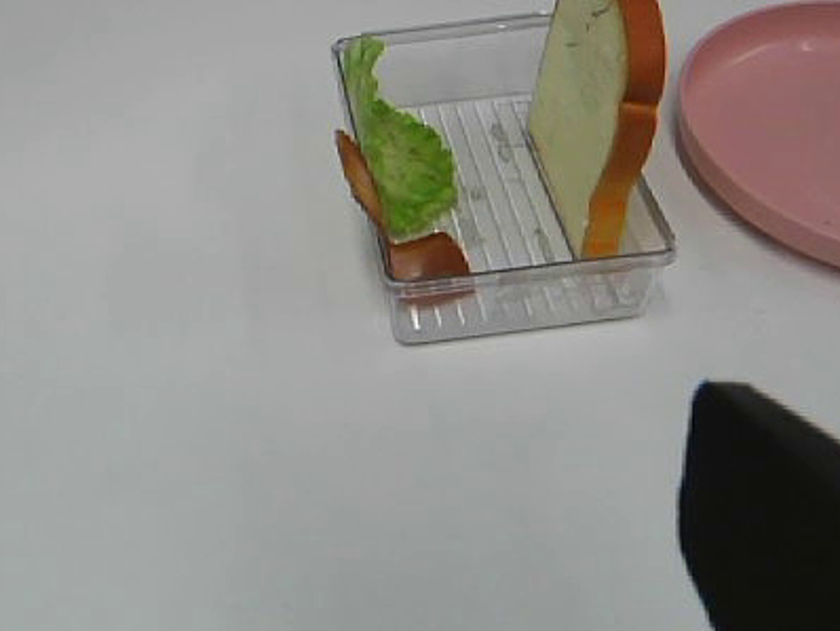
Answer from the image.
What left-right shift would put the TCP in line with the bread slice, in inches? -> Right: 5.2 inches
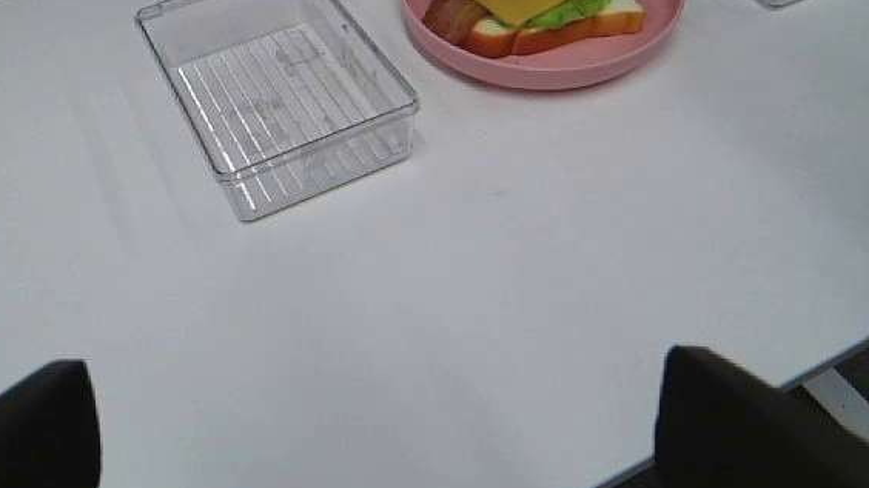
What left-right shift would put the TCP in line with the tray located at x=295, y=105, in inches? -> Left: 1.9 inches
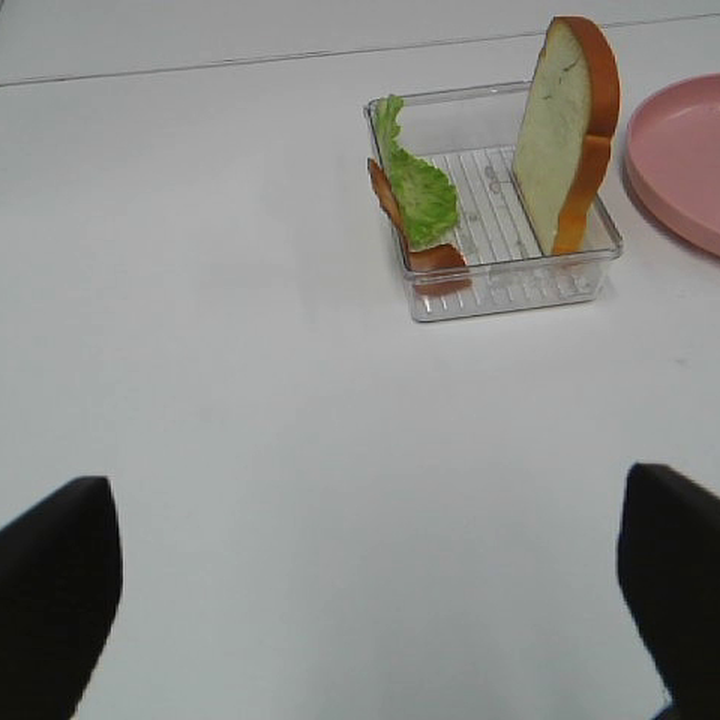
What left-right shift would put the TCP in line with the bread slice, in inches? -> Right: 5.0 inches
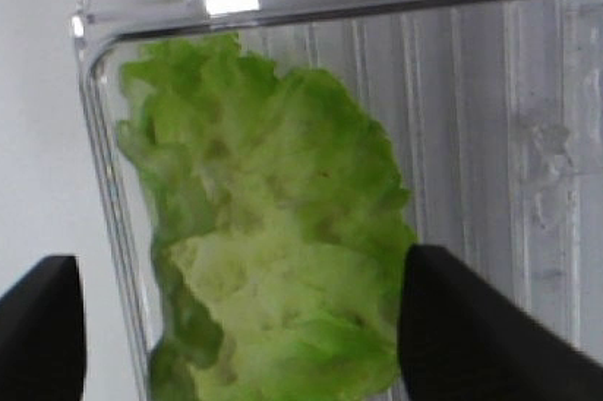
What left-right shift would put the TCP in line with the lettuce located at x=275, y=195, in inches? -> Right: 0.4 inches
